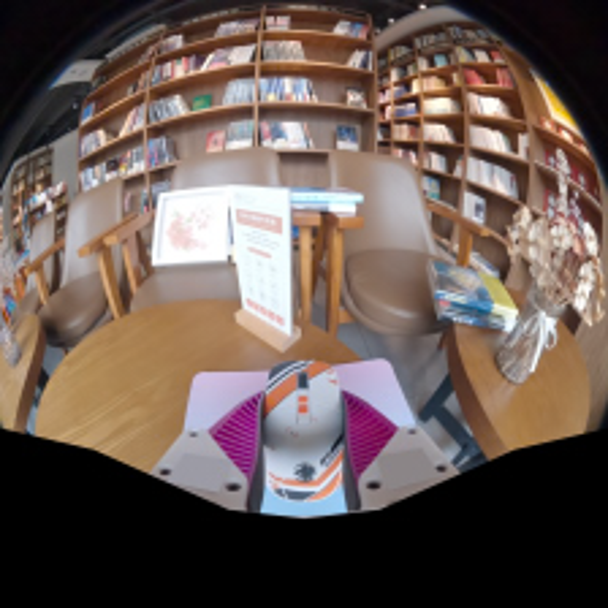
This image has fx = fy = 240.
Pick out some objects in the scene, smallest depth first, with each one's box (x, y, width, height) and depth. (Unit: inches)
1. white menu sign: [231, 187, 62, 150], 10.0 in
2. book: [429, 261, 89, 57], 15.2 in
3. book: [290, 187, 74, 19], 22.0 in
4. brown leather chair: [106, 149, 174, 163], 25.1 in
5. brown leather chair: [328, 152, 158, 182], 25.7 in
6. white picture frame: [152, 187, 79, 79], 29.3 in
7. book: [225, 119, 27, 30], 50.5 in
8. book: [206, 130, 19, 22], 56.1 in
9. book: [337, 125, 24, 27], 57.0 in
10. book: [464, 193, 22, 32], 63.8 in
11. book: [421, 174, 19, 27], 90.8 in

